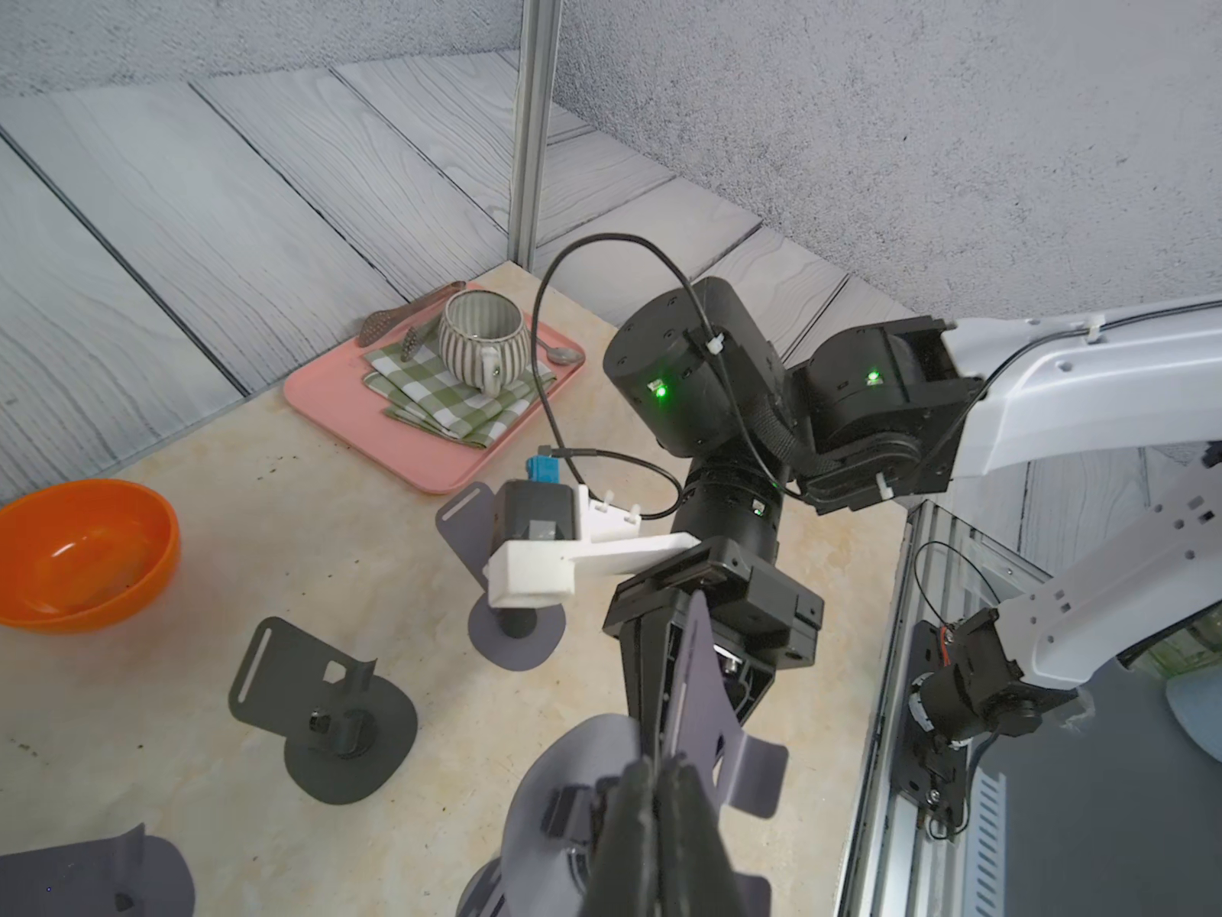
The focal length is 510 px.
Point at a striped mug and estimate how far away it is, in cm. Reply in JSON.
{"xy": [482, 326], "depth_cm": 60.2}
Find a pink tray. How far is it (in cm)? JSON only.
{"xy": [324, 390], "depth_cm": 54.8}
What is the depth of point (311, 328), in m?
0.567
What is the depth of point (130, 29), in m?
0.355
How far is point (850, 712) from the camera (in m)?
0.518
